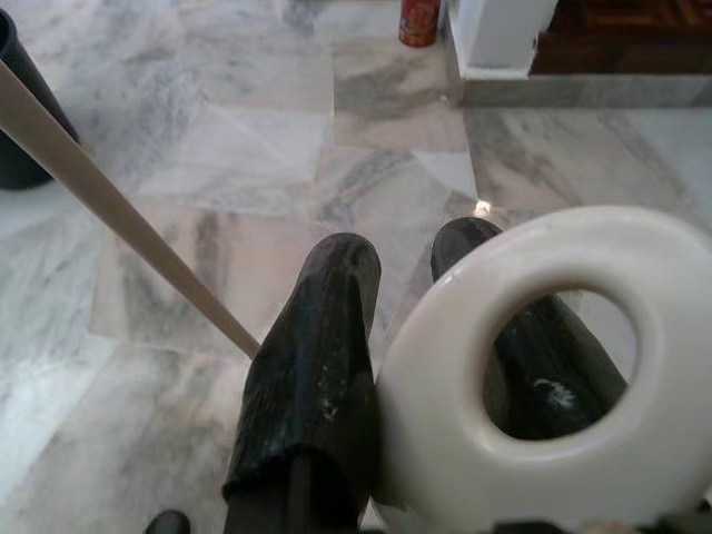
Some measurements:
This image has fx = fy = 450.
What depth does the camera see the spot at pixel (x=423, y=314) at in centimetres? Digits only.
6.8
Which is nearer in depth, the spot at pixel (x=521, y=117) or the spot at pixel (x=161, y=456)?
spot at pixel (x=161, y=456)
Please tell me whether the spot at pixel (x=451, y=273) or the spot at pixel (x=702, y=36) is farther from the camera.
spot at pixel (x=702, y=36)
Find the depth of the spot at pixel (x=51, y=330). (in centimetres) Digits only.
87.1
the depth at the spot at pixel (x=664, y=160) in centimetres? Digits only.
102.6
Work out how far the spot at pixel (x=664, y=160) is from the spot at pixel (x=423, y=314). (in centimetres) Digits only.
121.4
